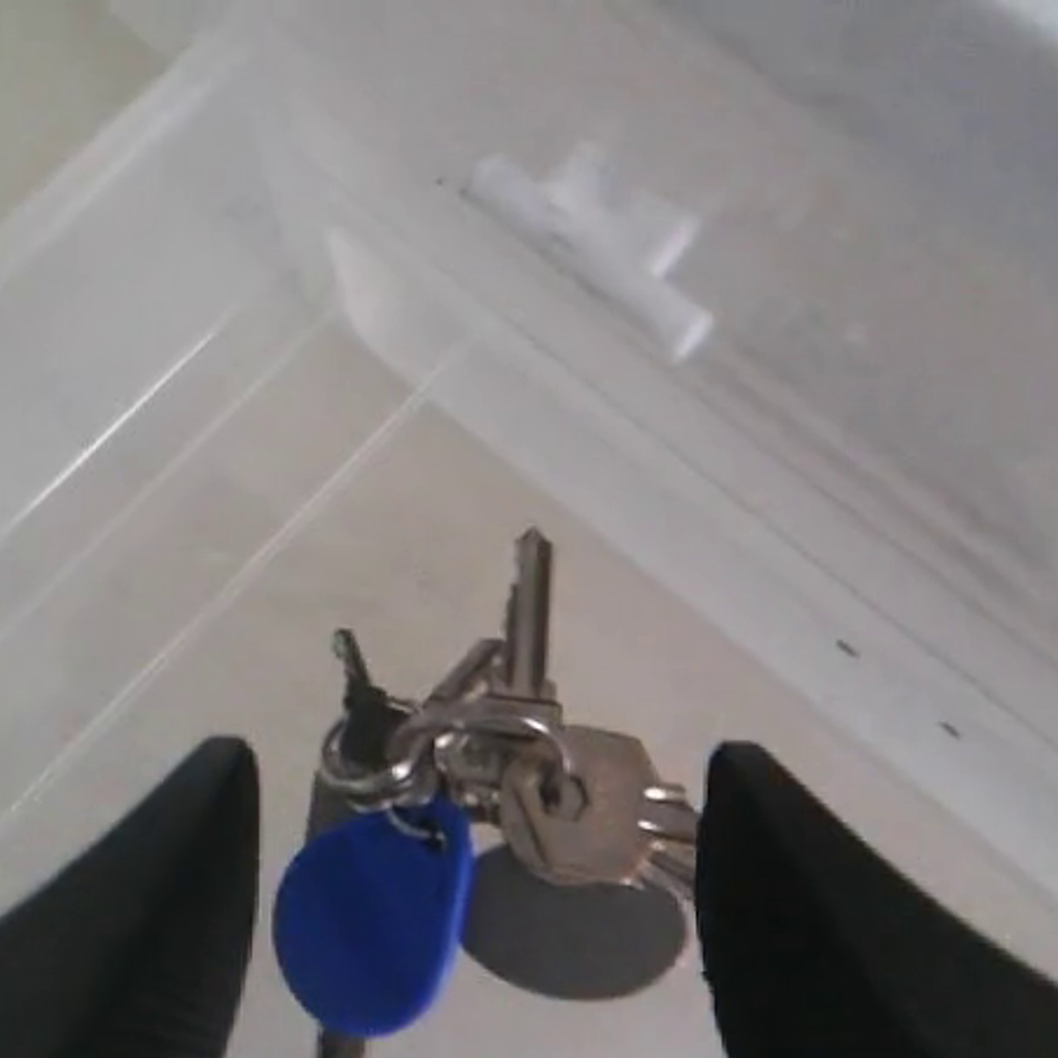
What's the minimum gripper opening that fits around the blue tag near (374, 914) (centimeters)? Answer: 2.9
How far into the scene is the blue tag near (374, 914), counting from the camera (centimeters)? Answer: 17.9
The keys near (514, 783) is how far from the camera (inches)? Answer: 7.3
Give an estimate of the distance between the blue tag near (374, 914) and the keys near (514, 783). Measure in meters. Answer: 0.029
